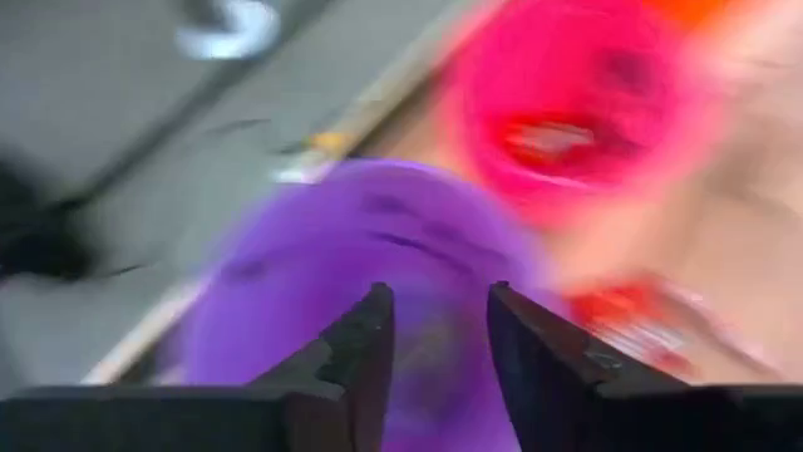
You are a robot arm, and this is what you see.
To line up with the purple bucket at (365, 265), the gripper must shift left.
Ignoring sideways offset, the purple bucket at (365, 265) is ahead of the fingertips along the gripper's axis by 6.8 in.
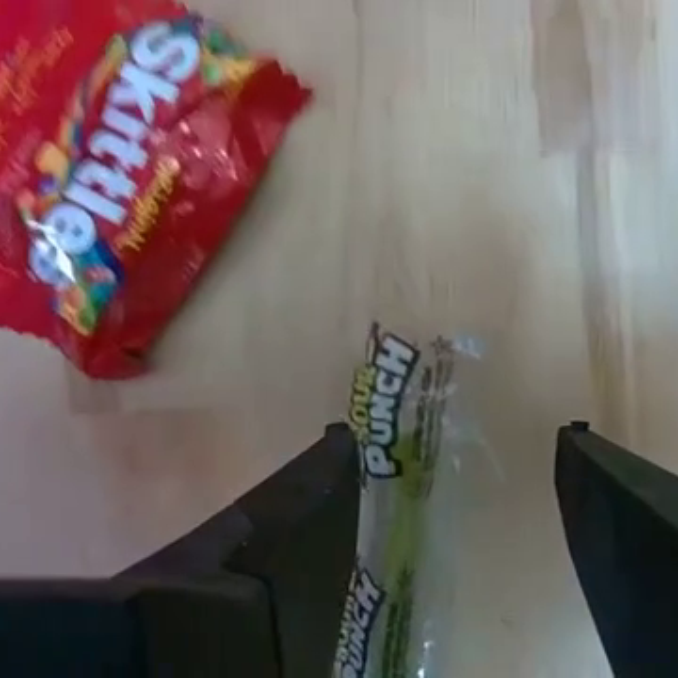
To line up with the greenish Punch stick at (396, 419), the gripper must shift left.
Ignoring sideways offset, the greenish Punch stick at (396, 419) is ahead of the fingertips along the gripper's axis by 0.5 in.
